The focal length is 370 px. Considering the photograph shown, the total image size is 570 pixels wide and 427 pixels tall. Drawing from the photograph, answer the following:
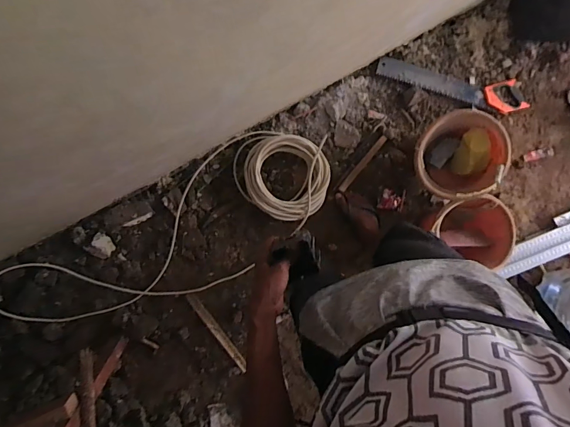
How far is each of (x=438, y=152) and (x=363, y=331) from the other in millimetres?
1067

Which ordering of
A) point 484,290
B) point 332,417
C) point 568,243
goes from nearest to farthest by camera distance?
point 332,417
point 484,290
point 568,243

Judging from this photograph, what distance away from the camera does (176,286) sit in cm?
135.7

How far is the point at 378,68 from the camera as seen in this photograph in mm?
1373

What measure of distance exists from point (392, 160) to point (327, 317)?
95.4 cm

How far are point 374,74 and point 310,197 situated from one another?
1.705ft

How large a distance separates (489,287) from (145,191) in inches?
43.69

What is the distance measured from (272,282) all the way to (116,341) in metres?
0.952

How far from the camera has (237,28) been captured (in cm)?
52.8

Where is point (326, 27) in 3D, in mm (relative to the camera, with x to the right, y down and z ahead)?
(80, -371, 735)

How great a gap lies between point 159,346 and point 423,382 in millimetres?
1177

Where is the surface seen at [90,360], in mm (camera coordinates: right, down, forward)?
(-522, 392, 996)

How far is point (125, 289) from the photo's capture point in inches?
52.18

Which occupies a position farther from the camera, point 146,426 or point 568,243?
point 568,243

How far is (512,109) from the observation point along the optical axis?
54.42 inches

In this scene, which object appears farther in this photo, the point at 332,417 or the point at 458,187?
the point at 458,187

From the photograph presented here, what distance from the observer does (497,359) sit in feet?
1.144

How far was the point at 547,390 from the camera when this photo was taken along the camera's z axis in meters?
0.320

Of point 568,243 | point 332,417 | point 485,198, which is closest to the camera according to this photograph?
point 332,417

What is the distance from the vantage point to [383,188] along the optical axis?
1391 mm

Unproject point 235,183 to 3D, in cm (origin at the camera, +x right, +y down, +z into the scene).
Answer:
(-18.4, -11.1, 135.8)

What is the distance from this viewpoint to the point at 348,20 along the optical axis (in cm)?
75.8
